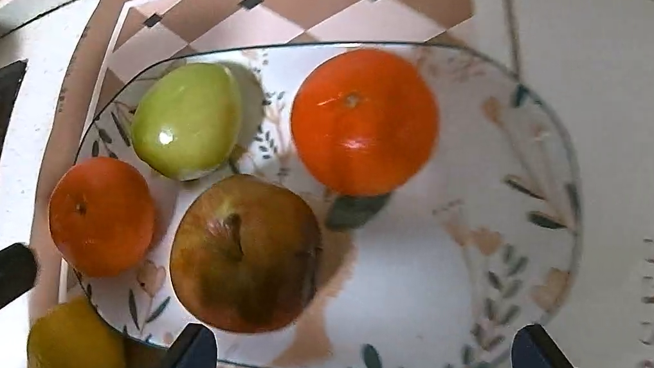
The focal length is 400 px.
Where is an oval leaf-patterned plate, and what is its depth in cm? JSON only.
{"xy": [435, 271], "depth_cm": 18.2}
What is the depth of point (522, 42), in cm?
20.2
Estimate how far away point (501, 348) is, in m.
0.154
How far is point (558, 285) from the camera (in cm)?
15.5
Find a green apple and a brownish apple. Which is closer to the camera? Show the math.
Green apple: at (184, 128), depth ≈ 16.0 cm
Brownish apple: at (249, 239), depth ≈ 13.8 cm
Comparison: 13.8 < 16.0
Answer: brownish apple
